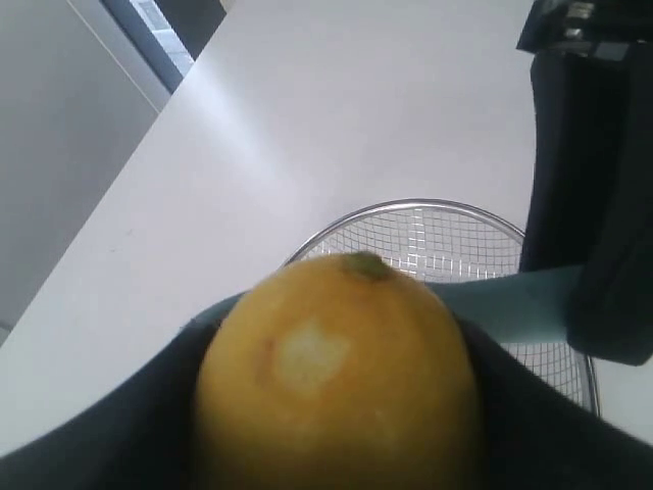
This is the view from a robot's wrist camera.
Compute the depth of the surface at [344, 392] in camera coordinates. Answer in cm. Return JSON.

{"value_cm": 8}

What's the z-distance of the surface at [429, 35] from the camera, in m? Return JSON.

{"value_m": 0.53}

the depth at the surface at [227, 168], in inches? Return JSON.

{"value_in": 20}

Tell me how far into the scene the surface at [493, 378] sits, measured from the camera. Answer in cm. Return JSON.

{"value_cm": 9}

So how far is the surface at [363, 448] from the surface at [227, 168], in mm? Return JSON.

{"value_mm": 461}

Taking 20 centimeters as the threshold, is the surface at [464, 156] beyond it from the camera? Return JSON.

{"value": true}

